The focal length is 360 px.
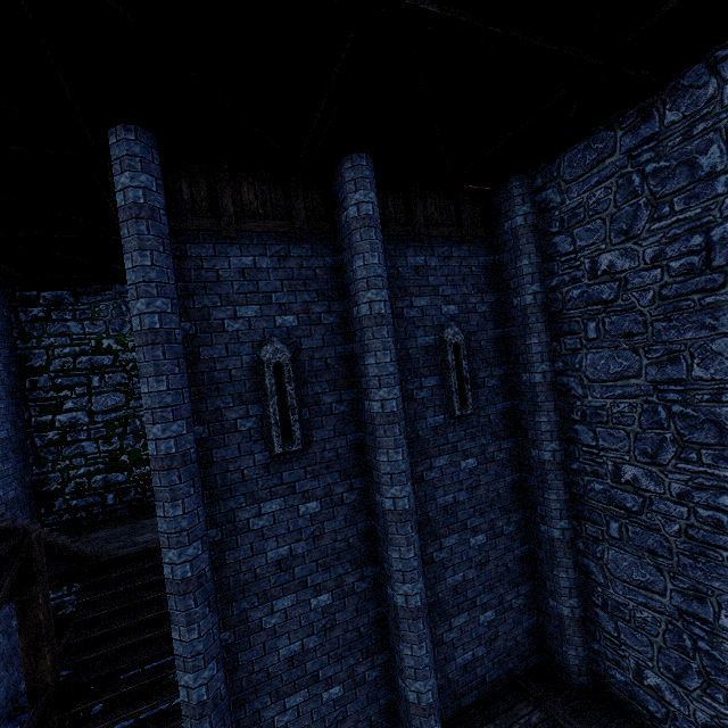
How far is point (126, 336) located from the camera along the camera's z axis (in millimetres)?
11109

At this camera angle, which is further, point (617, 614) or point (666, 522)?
point (617, 614)

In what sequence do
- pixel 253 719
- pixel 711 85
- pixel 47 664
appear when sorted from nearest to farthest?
pixel 711 85, pixel 253 719, pixel 47 664

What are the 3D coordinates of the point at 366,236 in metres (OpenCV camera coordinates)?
(0.04, -1.93, 5.49)

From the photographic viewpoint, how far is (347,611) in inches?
235

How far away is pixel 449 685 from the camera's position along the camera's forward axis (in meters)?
6.68

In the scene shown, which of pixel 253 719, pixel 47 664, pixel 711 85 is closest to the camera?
pixel 711 85

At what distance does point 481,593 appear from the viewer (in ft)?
23.1

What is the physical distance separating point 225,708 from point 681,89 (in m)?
9.85

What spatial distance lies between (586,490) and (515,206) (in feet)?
17.8

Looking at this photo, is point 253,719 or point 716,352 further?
point 253,719

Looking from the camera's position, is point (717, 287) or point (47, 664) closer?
point (717, 287)

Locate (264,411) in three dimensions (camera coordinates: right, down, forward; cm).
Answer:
(-152, 72, 557)

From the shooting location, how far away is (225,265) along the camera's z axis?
5465mm

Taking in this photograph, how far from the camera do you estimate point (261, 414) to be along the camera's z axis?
219 inches

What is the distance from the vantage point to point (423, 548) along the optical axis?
6586 mm

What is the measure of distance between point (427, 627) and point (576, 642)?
3.49 meters

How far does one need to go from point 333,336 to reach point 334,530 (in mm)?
3194

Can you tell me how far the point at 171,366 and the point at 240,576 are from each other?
3275mm

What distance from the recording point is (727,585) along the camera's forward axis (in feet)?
16.0

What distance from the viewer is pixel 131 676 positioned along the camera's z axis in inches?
254

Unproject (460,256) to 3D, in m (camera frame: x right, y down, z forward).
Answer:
(1.90, -2.12, 7.18)

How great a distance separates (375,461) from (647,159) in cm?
588
